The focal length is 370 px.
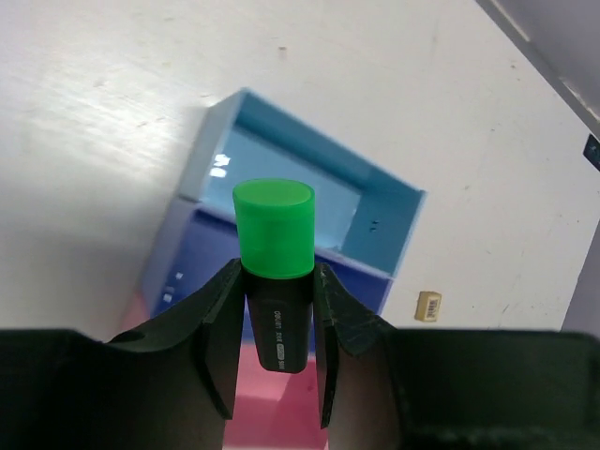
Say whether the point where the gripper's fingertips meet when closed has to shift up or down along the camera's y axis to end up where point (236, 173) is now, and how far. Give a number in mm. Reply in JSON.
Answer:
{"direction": "up", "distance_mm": 60}

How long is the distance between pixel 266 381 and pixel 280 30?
0.300m

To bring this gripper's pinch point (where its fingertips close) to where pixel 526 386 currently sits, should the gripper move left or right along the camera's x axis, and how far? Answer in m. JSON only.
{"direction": "right", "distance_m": 0.025}

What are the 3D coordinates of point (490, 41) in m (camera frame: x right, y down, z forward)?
(0.222, -0.209, 0.408)

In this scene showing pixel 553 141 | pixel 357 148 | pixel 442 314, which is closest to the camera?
pixel 357 148

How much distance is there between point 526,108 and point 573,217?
208 mm

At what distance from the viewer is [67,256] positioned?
24.7cm

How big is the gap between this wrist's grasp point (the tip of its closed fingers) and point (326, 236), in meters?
0.192

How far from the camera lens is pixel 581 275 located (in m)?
0.620

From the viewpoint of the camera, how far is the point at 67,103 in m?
0.235

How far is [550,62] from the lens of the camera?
1.577ft

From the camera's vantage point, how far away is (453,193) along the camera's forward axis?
415 millimetres

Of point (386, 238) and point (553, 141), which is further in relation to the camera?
point (553, 141)

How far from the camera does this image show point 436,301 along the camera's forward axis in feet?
1.348

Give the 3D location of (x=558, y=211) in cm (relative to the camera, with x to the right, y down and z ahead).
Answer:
(38.2, -2.5, 52.4)

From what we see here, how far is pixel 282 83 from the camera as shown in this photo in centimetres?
30.1

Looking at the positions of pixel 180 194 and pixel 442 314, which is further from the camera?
pixel 442 314

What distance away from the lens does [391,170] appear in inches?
14.49

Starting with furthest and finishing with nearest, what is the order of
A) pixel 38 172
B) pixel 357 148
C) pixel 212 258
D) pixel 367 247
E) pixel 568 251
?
pixel 568 251 > pixel 357 148 > pixel 367 247 > pixel 212 258 > pixel 38 172

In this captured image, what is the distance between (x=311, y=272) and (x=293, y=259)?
0.042 ft

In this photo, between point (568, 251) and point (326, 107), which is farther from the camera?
point (568, 251)

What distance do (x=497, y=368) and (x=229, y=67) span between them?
290mm

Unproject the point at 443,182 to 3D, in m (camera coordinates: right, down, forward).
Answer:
(0.167, -0.051, 0.405)

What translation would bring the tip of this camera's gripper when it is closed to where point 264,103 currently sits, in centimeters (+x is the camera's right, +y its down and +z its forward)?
(-1.2, -9.2, 7.3)

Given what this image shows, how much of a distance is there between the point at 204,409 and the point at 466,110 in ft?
1.392

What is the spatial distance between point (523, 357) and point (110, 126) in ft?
0.891

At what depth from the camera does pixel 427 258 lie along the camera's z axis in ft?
1.349
